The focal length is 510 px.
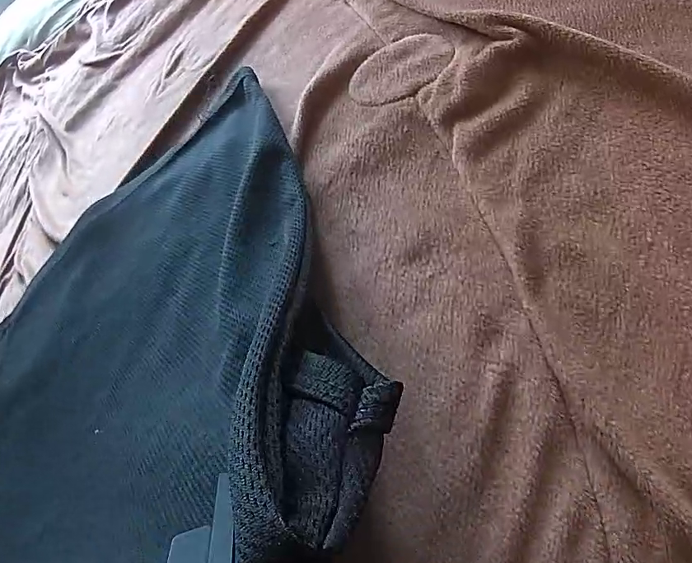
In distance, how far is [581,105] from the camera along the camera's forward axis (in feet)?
0.45

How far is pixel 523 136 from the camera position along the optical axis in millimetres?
142

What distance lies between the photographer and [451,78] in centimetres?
16.4

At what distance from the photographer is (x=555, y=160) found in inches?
5.28

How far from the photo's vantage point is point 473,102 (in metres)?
0.15

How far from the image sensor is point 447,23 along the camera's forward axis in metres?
0.18

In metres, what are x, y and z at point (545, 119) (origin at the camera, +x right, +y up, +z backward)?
(0.061, 0.050, -0.140)

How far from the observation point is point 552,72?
0.14m

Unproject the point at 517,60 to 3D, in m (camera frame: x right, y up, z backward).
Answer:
(0.059, 0.074, -0.152)

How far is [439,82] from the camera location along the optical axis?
0.549 ft

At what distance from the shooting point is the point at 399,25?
0.20m

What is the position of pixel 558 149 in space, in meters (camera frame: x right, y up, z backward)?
(0.062, 0.039, -0.135)
